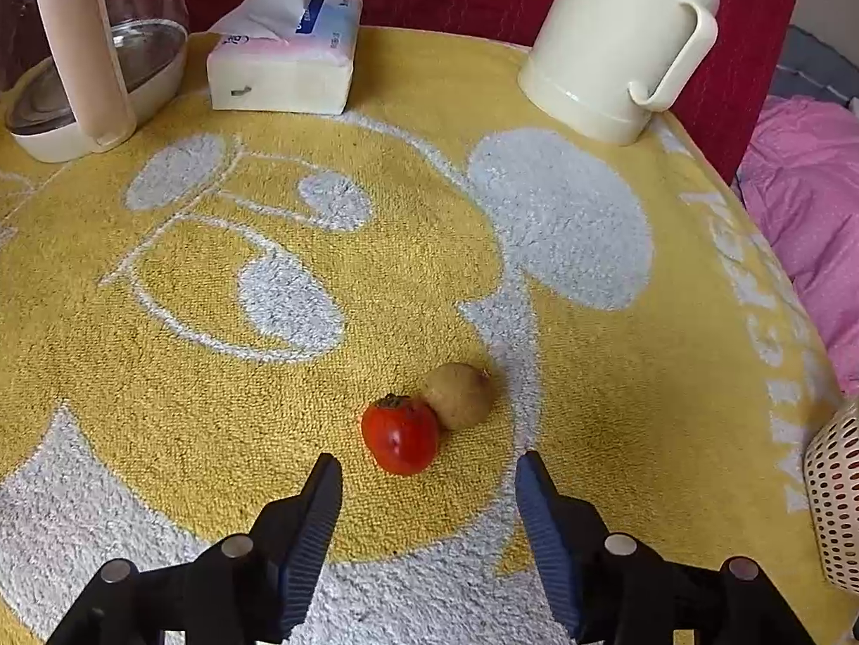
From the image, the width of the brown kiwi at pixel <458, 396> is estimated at 1 inch.
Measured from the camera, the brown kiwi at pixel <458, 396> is 6 inches away.
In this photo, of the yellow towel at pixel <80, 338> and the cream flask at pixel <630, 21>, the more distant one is the cream flask.
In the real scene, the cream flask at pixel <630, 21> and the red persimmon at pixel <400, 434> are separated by 13 inches, point to point.
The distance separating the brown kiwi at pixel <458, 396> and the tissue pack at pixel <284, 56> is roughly 9 inches.
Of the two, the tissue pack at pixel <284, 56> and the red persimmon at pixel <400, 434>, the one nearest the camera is the red persimmon.
